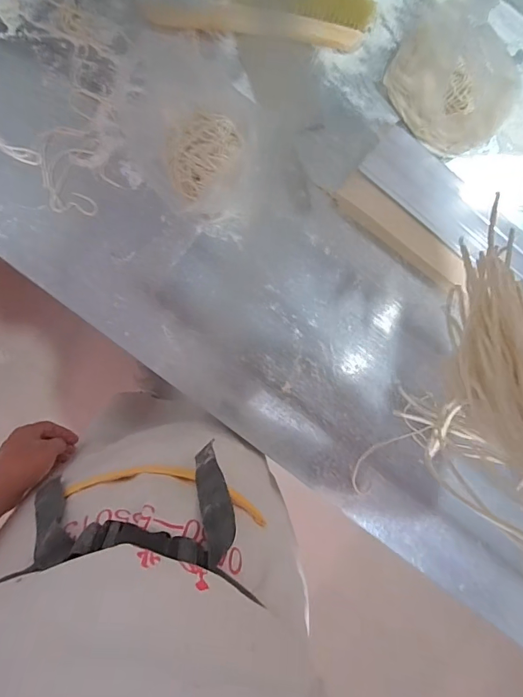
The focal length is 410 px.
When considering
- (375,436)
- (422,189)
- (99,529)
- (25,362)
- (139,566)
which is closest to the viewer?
(139,566)

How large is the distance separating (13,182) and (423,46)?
634 millimetres

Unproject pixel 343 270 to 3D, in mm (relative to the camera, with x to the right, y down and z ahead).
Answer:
(128, -123, 642)

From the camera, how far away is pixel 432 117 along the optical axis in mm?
601

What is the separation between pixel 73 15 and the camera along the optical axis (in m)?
0.608

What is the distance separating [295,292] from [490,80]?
368mm

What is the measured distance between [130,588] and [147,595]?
0.012 m

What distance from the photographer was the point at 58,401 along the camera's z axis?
1.417 meters

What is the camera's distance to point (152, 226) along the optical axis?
61.9 centimetres

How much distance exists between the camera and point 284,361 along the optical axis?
25.15 inches

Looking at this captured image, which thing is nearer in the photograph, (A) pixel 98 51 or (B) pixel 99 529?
(B) pixel 99 529

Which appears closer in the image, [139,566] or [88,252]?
[139,566]

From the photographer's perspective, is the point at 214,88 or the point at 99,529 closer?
the point at 99,529

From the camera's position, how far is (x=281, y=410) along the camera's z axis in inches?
25.24

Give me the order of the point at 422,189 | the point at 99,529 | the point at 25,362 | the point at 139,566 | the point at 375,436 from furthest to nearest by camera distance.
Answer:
the point at 25,362 → the point at 375,436 → the point at 422,189 → the point at 99,529 → the point at 139,566

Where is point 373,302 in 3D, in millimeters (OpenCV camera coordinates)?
(174, -71, 641)

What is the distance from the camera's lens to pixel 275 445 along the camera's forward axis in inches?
25.23

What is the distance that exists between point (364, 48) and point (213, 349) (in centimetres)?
53.3

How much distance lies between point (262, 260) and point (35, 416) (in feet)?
4.049

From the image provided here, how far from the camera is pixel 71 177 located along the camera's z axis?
61.0 centimetres

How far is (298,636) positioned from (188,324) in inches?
16.26

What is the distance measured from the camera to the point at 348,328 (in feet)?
2.118

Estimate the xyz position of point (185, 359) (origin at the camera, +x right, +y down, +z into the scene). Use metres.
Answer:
(-0.117, 0.017, 0.635)
